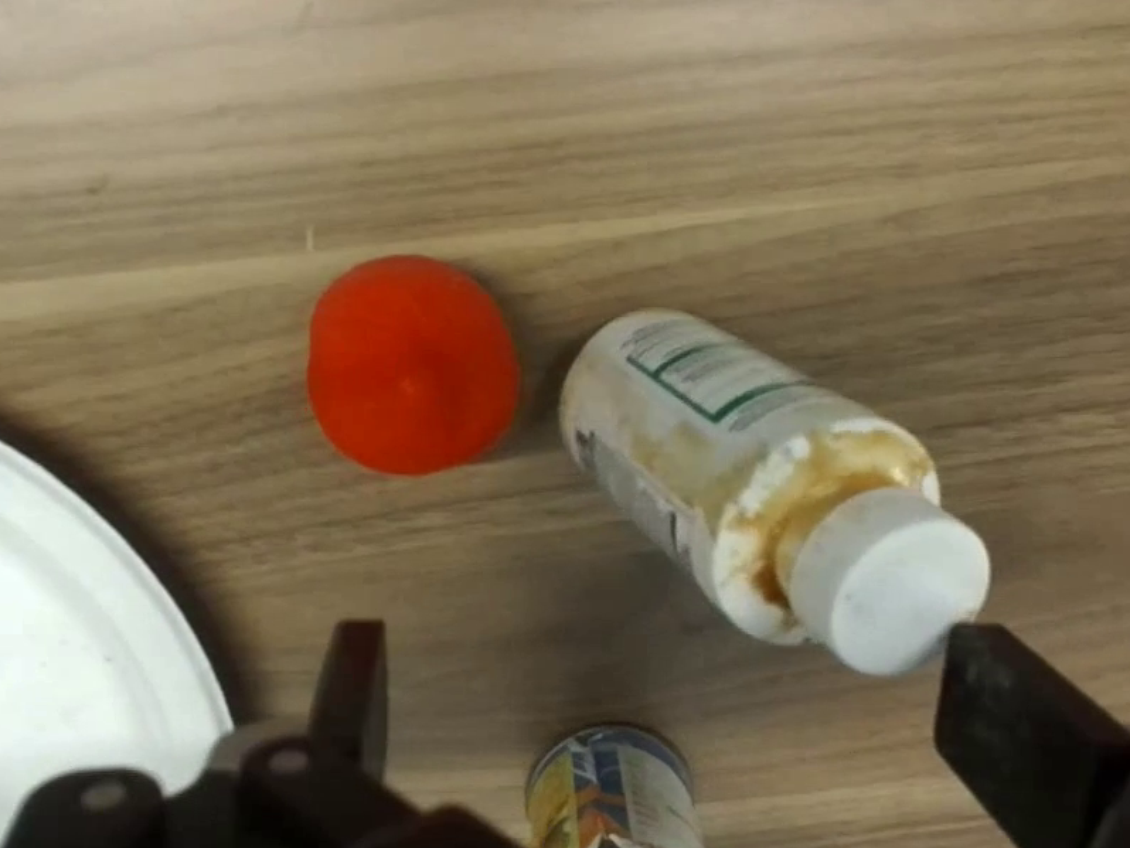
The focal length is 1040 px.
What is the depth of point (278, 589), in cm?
26.0
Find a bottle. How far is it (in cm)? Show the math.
Location: (778, 486)
Edge pixels: (688, 571), (856, 403)
Apparent span = sqrt((856 - 688)**2 + (571 - 403)**2) = 238 px
Actual span ~ 3.7 cm
Depth = focal length * actual span / apparent span = 1040 * 3.7 / 238 = 16.2 cm
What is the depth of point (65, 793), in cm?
10.7
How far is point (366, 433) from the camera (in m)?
0.20
